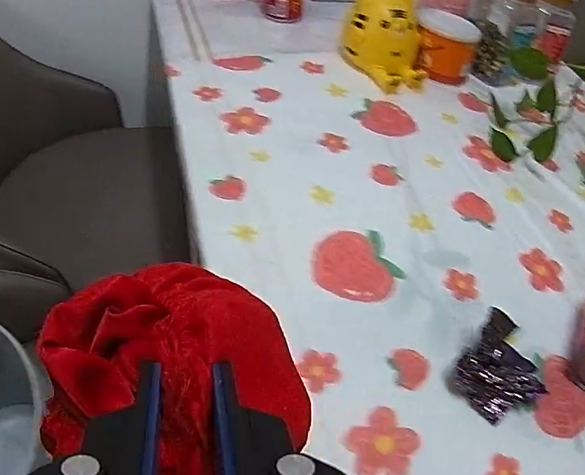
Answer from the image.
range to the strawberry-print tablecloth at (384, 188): 502 millimetres
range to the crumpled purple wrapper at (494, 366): 348 millimetres
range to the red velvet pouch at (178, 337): 129 millimetres
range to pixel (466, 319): 404 millimetres
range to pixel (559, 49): 697 millimetres
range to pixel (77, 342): 136 millimetres
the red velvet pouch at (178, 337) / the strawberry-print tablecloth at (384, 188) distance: 401 millimetres
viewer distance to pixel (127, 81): 980 millimetres
